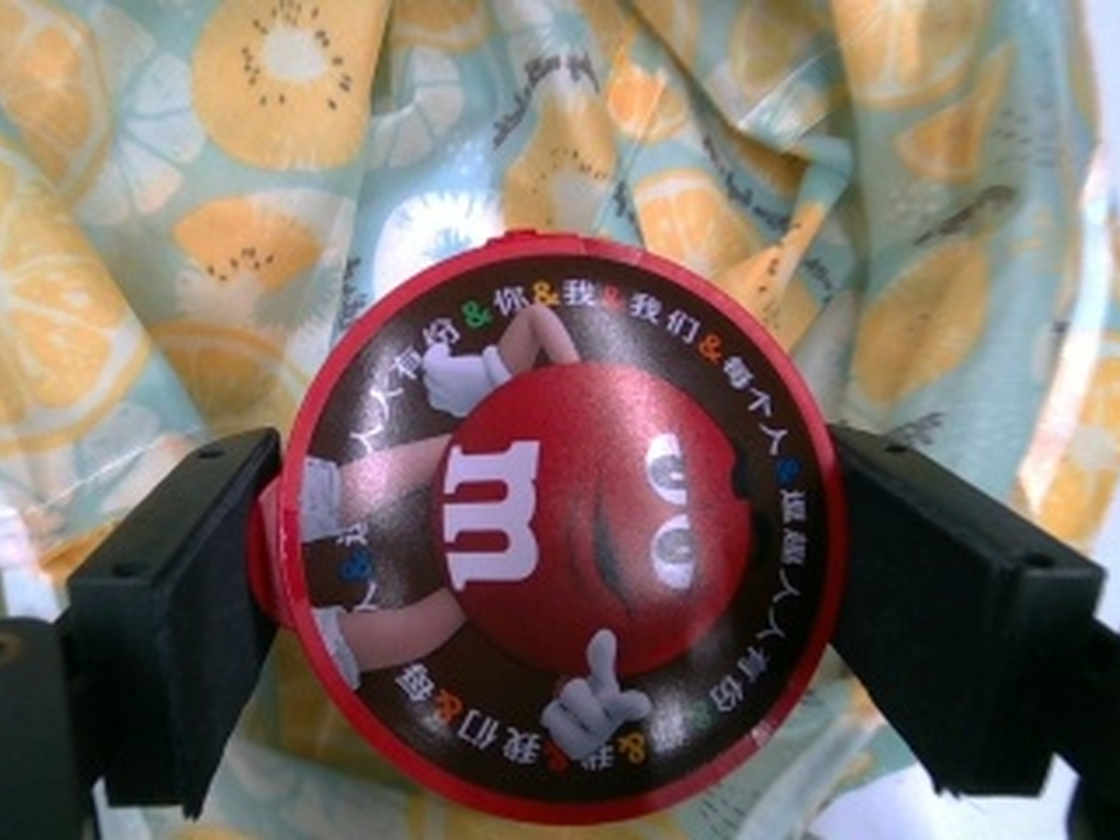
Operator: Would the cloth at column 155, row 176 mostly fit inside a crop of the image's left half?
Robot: Yes
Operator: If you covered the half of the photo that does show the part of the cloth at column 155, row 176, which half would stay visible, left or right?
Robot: Right
